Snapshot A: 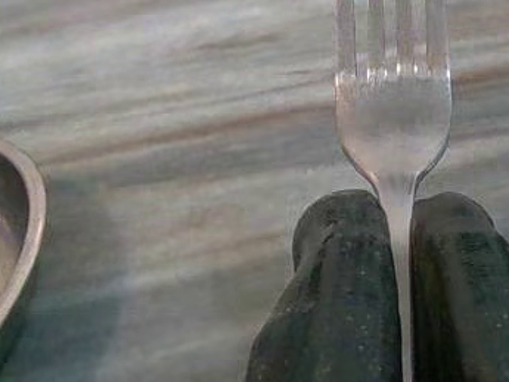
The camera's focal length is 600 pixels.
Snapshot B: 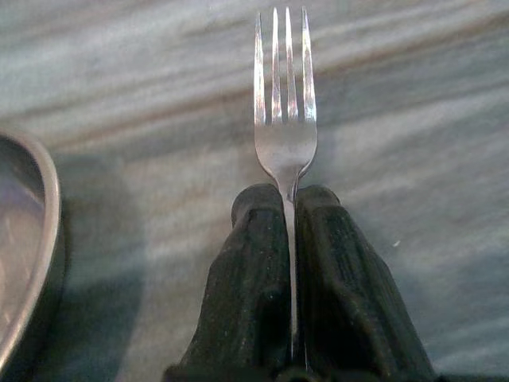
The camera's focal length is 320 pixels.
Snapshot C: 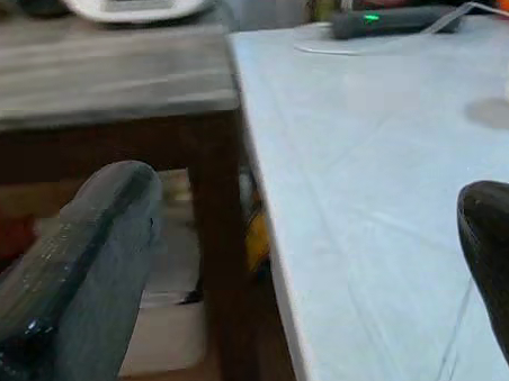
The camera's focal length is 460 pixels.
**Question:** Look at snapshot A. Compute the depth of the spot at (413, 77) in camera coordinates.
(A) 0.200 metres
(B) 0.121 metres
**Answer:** B

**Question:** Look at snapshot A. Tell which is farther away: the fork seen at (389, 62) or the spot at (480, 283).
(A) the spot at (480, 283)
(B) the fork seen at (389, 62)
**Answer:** B

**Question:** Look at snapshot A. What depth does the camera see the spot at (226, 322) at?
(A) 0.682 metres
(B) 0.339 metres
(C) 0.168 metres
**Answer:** C

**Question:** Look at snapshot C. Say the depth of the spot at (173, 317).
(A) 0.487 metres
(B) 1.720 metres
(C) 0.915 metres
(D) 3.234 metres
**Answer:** C

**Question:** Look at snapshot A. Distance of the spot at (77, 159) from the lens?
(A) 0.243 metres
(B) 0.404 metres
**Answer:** A

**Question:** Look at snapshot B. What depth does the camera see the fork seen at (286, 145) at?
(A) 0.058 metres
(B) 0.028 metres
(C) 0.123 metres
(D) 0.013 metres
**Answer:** C

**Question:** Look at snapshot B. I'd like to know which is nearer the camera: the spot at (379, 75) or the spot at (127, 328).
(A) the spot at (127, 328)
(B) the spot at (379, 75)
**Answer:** A

